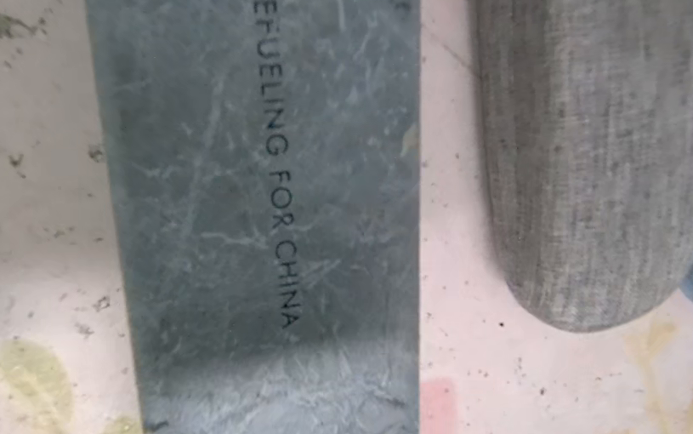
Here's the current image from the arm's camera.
The distance from the camera to the slate textured flat case seen at (257, 137) is 0.111 m.
From where the picture was taken, the grey woven oval case seen at (603, 93) is about 0.143 m away.
Going straight from the spot at (286, 160) to the slate textured flat case seen at (257, 137) covers 0.007 m.
The camera is separated from the spot at (322, 75) by 0.113 m.
The segment joining the grey woven oval case seen at (603, 93) and the spot at (197, 162) has a length of 0.096 m.
The actual distance between the spot at (659, 8) and the spot at (457, 267) is close to 0.080 m.
